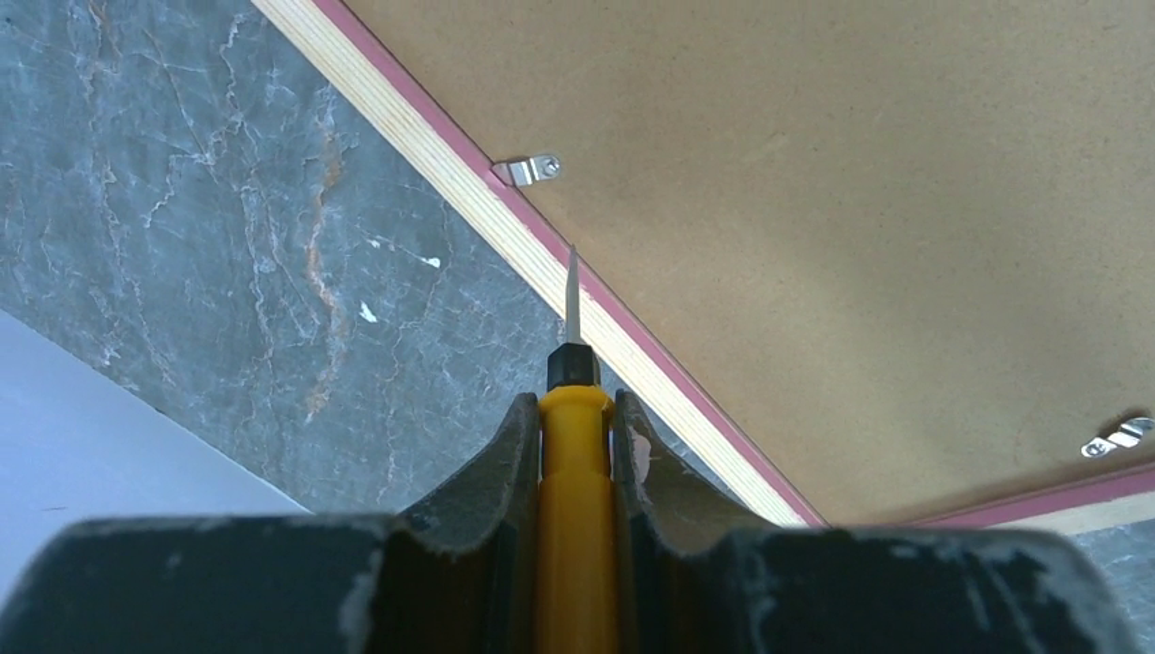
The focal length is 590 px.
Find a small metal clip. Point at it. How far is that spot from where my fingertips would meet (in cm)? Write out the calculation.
Where the fingertips would meet: pixel (579, 402), depth ~ 14.9 cm
Small metal clip: pixel (535, 169), depth ~ 19.1 cm
Ahead = object depth - fingertip depth = 19.1 - 14.9 = 4.2 cm
Right of the fingertips ~ -1.5 cm
Down from the fingertips ~ -7.0 cm
Straight-line distance = sqrt(ahead**2 + right**2 + down**2) = sqrt(4.2**2 + (-1.5)**2 + (-7.0)**2) = 8.3 cm
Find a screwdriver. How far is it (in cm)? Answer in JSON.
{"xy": [575, 596], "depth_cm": 9.2}
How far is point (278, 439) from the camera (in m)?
0.33
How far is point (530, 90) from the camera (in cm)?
17.5
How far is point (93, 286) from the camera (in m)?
0.29
